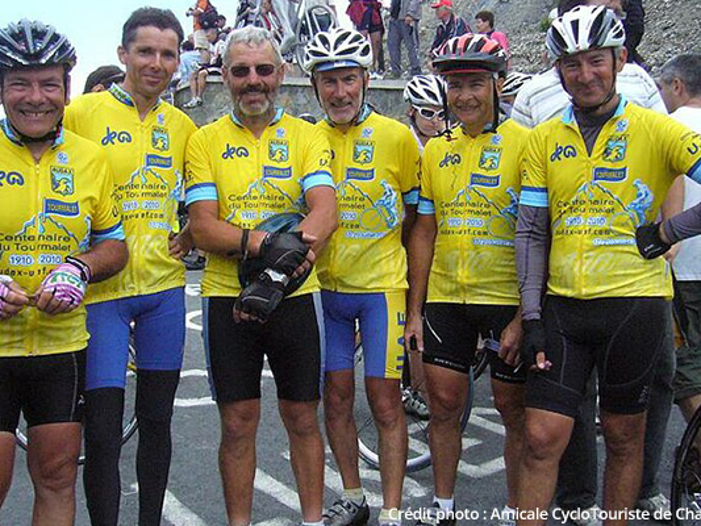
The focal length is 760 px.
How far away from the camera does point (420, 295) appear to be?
4.10 metres

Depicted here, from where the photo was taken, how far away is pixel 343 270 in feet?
13.3

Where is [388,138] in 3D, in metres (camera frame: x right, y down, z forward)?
(0.21, -0.67, 4.10)

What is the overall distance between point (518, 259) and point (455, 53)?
1.07 m

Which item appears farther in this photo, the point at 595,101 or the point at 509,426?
the point at 509,426

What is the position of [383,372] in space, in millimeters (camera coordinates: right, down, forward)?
(174, 583, 4031)

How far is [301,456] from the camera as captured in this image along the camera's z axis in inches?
151

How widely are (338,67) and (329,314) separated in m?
1.31

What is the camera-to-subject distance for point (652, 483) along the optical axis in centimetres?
435

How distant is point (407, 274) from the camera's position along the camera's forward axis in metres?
4.22

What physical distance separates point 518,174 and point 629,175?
64 centimetres

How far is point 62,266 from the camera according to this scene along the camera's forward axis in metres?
2.98

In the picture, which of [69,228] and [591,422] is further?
[591,422]

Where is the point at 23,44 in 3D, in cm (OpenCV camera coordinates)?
(-128, -85, 294)

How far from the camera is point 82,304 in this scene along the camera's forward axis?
317 cm

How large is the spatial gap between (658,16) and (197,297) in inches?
863

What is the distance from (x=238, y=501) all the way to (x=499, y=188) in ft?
6.66

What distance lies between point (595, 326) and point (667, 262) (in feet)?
1.75

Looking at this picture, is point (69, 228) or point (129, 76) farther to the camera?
point (129, 76)

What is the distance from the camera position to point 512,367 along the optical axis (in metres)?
3.79

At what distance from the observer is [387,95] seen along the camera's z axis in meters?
15.8
